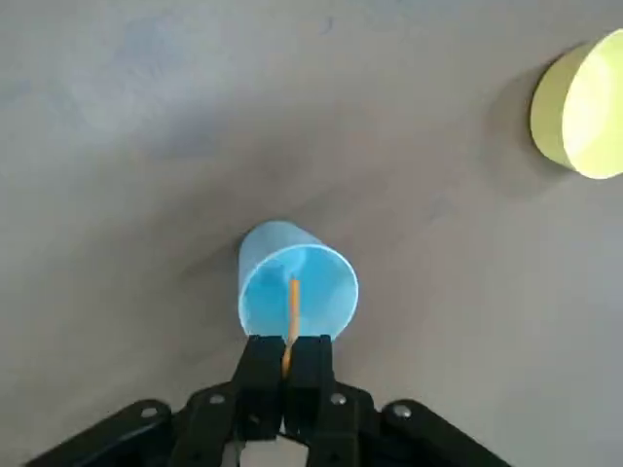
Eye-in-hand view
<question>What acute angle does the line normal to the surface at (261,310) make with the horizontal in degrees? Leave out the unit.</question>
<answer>10</answer>
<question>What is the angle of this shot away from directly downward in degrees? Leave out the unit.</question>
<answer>24</answer>
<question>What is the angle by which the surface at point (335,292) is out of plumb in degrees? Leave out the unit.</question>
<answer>6</answer>
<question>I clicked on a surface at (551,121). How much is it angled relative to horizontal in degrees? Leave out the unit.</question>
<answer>77</answer>
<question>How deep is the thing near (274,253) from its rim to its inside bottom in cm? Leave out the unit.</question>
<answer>8.0</answer>
